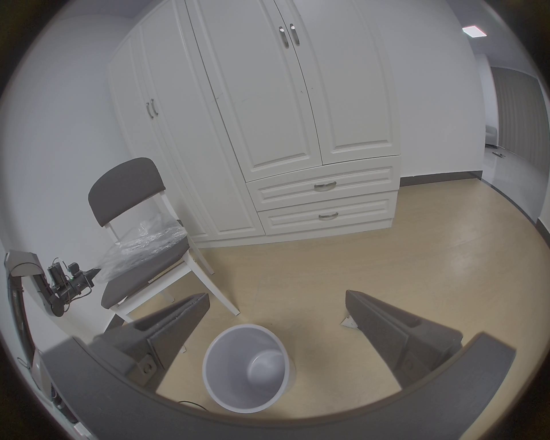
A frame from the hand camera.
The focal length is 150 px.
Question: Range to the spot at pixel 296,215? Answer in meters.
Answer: About 0.838m.

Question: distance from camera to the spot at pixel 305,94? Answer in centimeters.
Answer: Depth: 49.5cm.

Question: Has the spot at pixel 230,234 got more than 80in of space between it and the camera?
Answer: no

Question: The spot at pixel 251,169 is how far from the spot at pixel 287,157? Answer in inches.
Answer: It's about 7.4in.

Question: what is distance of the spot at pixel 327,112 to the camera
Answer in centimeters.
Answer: Estimated at 52.0cm.

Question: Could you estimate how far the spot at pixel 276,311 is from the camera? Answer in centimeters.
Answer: About 59.4cm.

